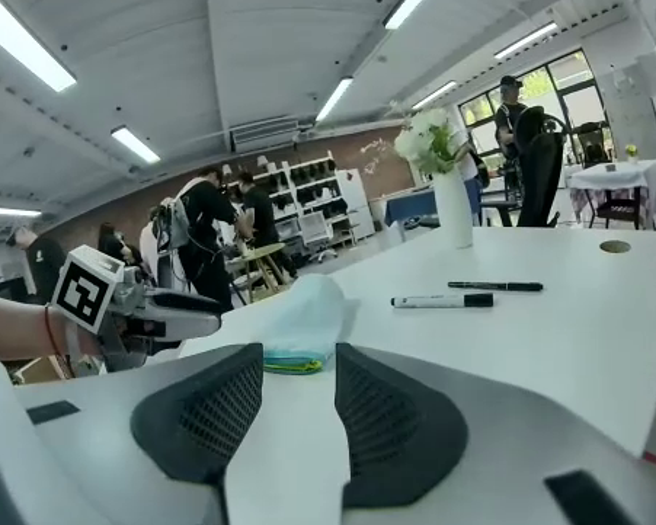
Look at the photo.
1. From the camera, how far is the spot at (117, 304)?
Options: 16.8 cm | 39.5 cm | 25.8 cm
16.8 cm
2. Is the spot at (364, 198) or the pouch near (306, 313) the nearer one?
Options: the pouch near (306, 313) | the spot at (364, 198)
the pouch near (306, 313)
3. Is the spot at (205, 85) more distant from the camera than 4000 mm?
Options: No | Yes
No
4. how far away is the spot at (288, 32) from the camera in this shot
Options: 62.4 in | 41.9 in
62.4 in
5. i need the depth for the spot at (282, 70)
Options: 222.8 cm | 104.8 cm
222.8 cm
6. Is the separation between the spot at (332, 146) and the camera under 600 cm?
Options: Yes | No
Yes
